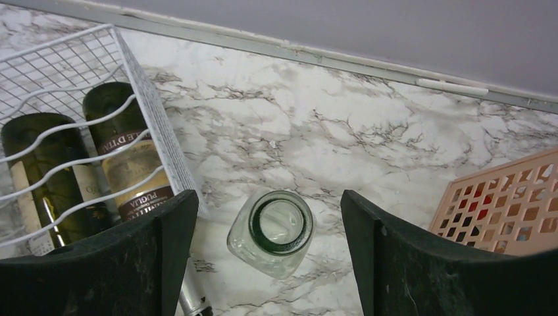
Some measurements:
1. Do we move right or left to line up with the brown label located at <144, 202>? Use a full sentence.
To center on the brown label located at <144, 202>, the arm must translate left.
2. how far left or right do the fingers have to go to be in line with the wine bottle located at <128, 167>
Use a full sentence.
To be in line with the wine bottle located at <128, 167>, the fingertips should slide 16 centimeters left.
